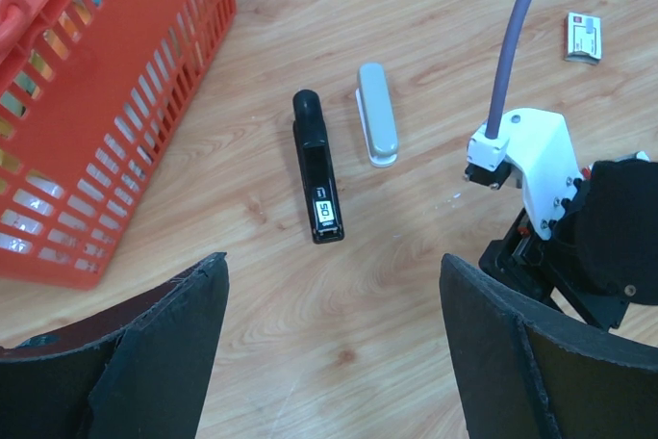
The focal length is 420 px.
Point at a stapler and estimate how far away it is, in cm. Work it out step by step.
Location: (317, 181)
Opposite edges: (302, 89), (329, 241)
Size in the image = √((329 - 302)² + (241 - 89)²) = 154 px
Actual size ≈ 15.1 cm
Distance from the camera = focal length · actual size / size in the image = 420 · 15.1 / 154 = 41.2 cm
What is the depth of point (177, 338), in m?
0.099
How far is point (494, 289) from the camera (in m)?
0.109
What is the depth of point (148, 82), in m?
0.378
